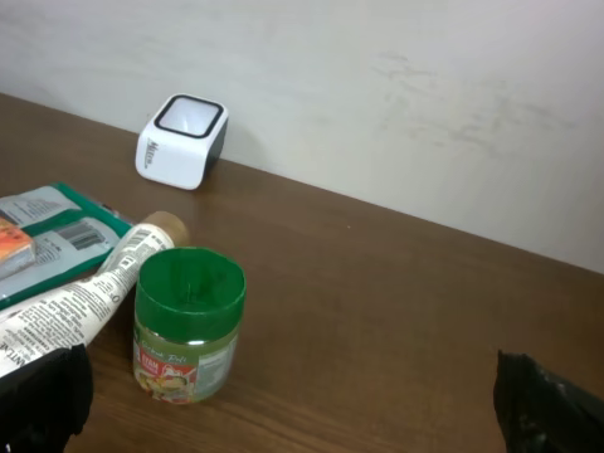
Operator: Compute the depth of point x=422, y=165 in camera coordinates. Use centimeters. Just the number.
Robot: 59.9
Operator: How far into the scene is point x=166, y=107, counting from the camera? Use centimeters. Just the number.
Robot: 54.5
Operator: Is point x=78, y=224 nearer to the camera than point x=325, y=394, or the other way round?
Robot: point x=325, y=394
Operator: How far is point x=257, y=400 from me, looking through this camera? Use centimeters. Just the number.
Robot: 28.3
